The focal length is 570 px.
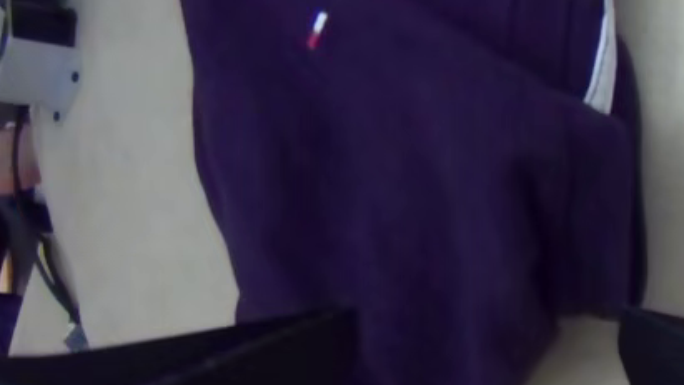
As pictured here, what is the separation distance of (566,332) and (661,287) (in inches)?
1.25

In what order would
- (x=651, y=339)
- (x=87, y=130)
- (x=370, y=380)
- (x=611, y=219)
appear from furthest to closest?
1. (x=87, y=130)
2. (x=370, y=380)
3. (x=611, y=219)
4. (x=651, y=339)

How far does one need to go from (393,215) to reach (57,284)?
0.313 meters

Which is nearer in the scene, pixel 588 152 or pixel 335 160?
pixel 588 152

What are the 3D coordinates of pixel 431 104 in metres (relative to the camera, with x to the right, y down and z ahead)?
(0.023, -0.023, 0.146)

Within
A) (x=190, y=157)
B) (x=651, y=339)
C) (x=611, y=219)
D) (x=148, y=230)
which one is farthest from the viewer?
(x=148, y=230)

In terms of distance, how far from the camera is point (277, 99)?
0.202 metres

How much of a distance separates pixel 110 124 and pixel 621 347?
0.309 meters

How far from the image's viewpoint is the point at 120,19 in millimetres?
324

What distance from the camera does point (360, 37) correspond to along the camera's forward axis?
0.543 feet

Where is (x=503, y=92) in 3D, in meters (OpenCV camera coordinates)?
(0.038, -0.024, 0.130)

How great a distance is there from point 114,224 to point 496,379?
25.7 cm

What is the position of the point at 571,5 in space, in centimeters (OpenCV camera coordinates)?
(5.7, -4.9, 13.3)

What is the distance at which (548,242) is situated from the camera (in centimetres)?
12.9

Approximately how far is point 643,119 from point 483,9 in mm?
53

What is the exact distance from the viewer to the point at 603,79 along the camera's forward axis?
0.413 feet

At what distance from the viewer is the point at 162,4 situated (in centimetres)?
29.1

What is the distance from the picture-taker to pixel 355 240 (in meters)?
0.168

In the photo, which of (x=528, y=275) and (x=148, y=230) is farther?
(x=148, y=230)

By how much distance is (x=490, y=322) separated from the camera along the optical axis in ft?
0.440

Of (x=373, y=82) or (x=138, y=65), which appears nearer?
(x=373, y=82)

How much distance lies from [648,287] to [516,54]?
7.3 centimetres

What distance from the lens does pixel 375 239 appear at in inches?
6.38
